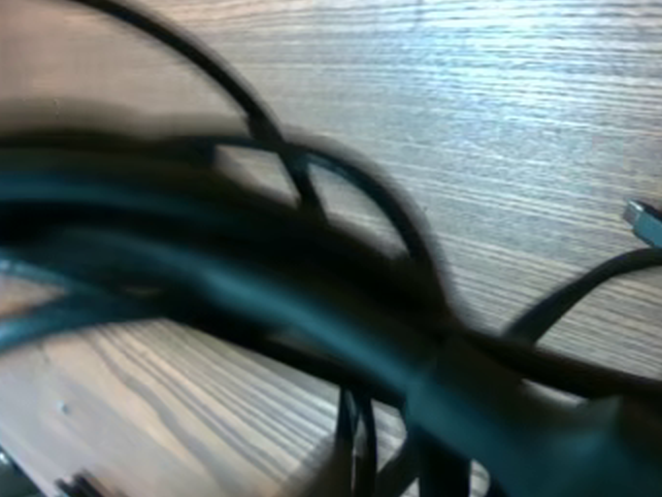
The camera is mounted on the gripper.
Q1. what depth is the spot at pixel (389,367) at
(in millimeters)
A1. Looks like 80 millimeters.

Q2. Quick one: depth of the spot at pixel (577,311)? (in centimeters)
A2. The depth is 20.9 centimeters.

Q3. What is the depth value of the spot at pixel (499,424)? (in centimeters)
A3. Maybe 7.2 centimeters.

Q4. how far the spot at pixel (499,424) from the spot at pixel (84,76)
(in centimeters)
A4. Around 46.6 centimeters, point to point.

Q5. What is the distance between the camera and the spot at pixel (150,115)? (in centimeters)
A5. The spot at pixel (150,115) sits about 41.1 centimeters away.

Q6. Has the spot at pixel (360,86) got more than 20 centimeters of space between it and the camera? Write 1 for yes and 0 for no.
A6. 1

